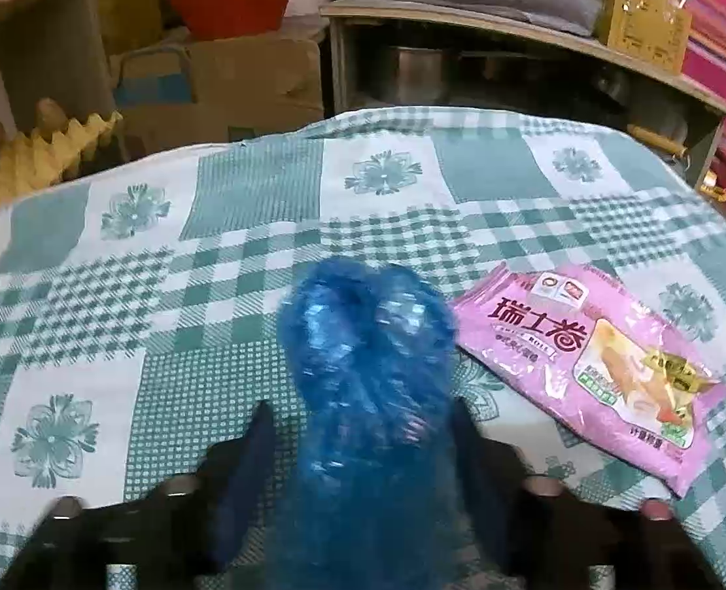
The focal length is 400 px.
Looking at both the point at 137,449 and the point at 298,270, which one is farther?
the point at 298,270

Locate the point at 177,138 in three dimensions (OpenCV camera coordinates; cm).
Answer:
(-29.2, -24.9, 55.8)

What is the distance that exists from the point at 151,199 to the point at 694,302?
33.7cm

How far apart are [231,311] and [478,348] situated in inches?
4.10

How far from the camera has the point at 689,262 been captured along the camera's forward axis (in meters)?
0.201

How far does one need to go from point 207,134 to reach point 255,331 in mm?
507

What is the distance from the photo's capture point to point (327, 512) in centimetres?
9.2

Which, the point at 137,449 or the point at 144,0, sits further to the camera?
the point at 144,0

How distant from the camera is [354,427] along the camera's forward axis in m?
0.098

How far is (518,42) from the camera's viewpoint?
0.658m

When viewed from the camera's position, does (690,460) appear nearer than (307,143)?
Yes

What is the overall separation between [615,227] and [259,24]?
581 millimetres

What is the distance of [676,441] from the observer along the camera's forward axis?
0.110 metres

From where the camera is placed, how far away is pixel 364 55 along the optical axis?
660mm

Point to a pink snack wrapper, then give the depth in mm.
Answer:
[588, 370], 133 mm

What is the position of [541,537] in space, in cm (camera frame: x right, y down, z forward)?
(3.4, 4.6, 6.1)

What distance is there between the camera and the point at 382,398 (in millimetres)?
101

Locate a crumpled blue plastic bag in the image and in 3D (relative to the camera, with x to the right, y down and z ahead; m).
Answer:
(360, 416), at (-0.001, 0.031, 0.099)

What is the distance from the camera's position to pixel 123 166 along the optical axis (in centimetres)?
24.0
